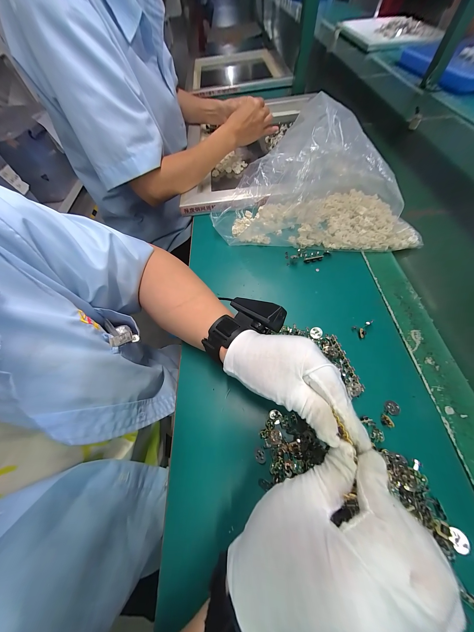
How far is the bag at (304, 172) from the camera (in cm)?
33.2
